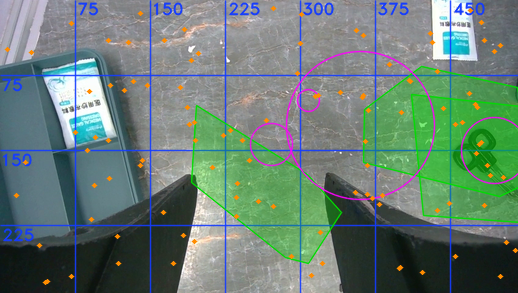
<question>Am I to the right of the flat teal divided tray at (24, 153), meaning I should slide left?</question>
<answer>Yes.</answer>
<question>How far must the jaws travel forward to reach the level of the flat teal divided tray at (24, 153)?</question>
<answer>Around 11.2 cm.</answer>
